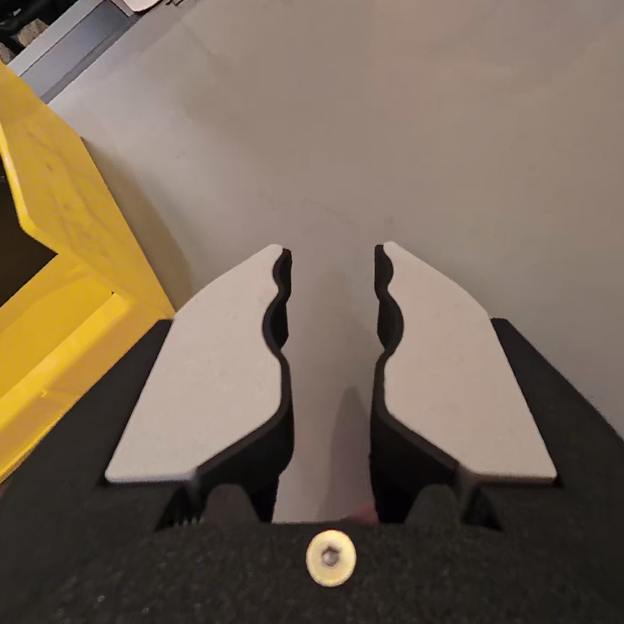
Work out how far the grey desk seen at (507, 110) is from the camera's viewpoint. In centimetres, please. 20.4 centimetres
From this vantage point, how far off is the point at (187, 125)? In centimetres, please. 32.2 centimetres
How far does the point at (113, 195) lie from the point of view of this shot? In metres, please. 0.330 metres
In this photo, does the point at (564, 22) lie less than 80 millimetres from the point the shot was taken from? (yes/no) No
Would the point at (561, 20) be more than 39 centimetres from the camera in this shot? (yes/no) No
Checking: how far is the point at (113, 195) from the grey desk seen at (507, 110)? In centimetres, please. 29.5 centimetres
